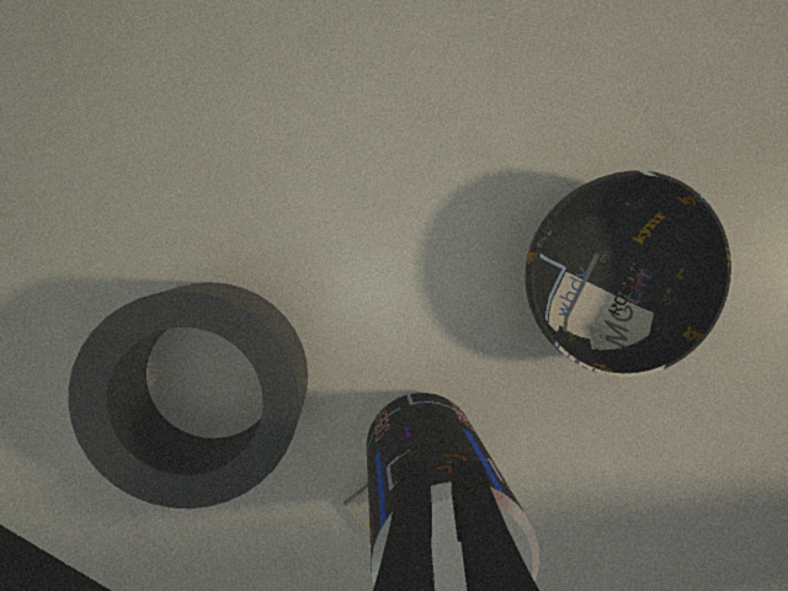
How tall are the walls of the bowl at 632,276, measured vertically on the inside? 37 millimeters
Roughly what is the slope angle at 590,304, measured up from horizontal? 0°
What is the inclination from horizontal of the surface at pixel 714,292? 85°
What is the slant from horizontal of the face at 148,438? 90°
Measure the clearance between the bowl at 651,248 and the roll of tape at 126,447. 129 millimeters
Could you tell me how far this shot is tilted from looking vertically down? 8°
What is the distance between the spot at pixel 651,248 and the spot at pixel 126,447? 314 millimeters
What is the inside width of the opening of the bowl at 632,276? 107 millimeters
